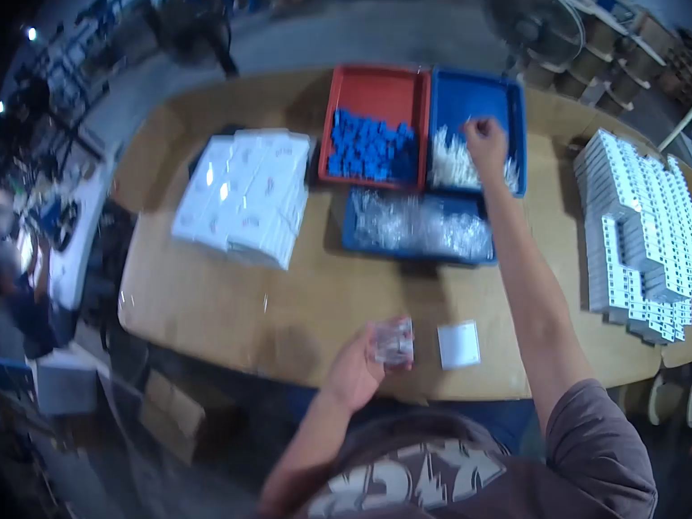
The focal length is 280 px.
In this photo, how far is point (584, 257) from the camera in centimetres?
53.2

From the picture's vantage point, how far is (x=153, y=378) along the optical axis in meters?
1.00

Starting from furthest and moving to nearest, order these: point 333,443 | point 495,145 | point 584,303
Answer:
1. point 584,303
2. point 495,145
3. point 333,443

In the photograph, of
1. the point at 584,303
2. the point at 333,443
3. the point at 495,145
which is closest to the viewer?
the point at 333,443

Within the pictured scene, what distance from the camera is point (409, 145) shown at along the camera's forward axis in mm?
600

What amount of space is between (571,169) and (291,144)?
0.80m

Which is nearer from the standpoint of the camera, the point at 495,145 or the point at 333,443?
the point at 333,443

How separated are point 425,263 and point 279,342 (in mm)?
368

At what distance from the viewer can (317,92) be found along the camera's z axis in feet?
2.43

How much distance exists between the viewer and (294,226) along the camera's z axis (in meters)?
0.64

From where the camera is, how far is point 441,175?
1.891ft

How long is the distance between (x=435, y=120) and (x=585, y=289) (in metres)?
0.58

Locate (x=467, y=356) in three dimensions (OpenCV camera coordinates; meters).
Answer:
(0.254, 0.206, 0.520)

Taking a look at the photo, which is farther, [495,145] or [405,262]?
[405,262]

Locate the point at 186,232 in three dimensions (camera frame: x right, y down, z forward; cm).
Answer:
(-36.3, -6.3, 55.1)

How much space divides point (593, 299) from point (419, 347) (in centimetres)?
47.7

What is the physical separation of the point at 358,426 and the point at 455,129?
68.7 cm

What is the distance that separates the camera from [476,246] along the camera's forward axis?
55.9 cm

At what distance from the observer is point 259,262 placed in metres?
0.65

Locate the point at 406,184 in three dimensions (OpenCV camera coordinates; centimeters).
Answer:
(13.5, -17.1, 60.1)

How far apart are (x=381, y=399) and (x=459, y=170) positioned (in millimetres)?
575

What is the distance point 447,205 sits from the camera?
60.5 cm

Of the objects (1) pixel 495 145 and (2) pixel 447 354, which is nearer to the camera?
(1) pixel 495 145
